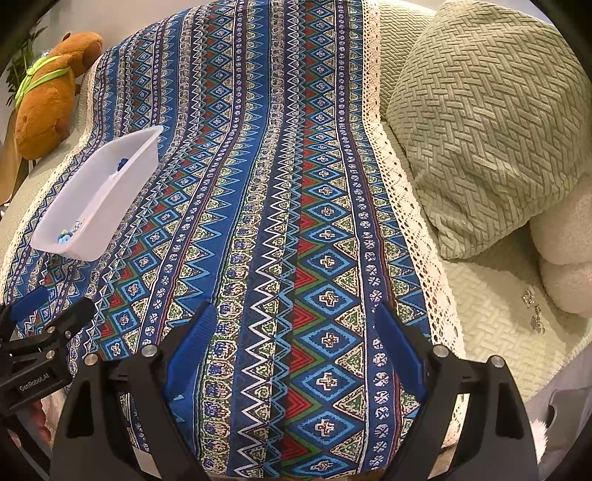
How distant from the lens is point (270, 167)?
12.39 inches

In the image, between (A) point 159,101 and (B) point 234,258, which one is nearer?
(B) point 234,258

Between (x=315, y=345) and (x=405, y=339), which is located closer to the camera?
(x=405, y=339)

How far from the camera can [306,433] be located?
12.3cm

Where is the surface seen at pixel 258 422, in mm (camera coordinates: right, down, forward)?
(-27, 133, 131)

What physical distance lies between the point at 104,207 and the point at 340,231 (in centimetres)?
30.0

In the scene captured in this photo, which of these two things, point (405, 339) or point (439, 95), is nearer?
point (405, 339)

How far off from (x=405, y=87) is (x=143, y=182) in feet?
1.51

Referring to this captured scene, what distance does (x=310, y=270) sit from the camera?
0.690 ft

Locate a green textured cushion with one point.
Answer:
[480, 123]

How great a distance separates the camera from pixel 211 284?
8.16 inches

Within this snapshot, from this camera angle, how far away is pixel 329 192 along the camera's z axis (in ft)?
0.91

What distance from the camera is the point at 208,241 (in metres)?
0.24

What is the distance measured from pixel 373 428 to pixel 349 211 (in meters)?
0.22

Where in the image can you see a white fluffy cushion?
[565, 255]

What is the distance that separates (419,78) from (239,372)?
40.8cm

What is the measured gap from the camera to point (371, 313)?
17.9 centimetres

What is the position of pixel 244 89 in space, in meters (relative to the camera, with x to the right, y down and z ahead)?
(-0.102, -0.324, 0.381)

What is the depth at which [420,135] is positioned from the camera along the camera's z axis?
243mm
